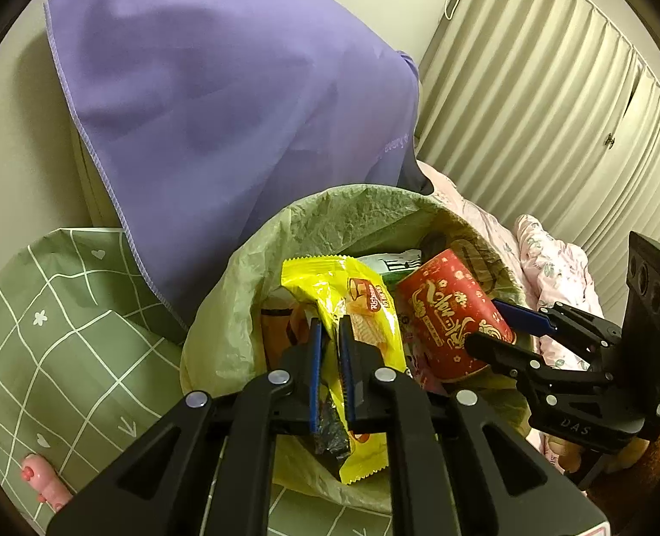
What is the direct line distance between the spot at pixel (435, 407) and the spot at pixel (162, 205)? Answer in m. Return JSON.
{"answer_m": 0.185}
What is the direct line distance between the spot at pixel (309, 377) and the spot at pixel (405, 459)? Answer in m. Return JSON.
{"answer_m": 0.044}
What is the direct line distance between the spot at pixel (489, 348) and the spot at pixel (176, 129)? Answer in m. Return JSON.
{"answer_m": 0.243}
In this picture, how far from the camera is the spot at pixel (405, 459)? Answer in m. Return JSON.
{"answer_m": 0.049}
